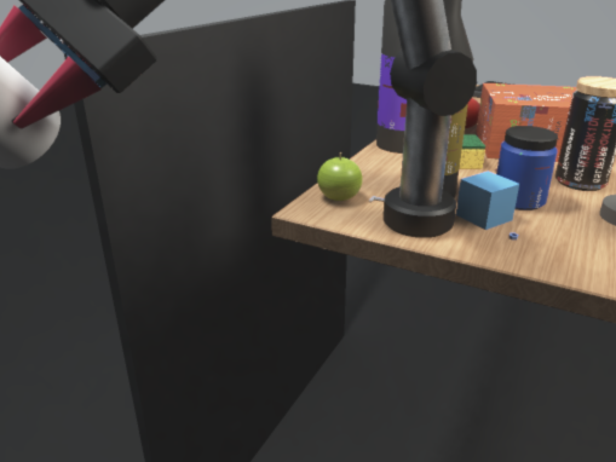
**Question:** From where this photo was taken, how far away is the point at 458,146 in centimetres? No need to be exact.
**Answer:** 71

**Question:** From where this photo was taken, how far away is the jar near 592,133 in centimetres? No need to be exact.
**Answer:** 73

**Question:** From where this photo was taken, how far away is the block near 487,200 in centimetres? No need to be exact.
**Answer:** 65

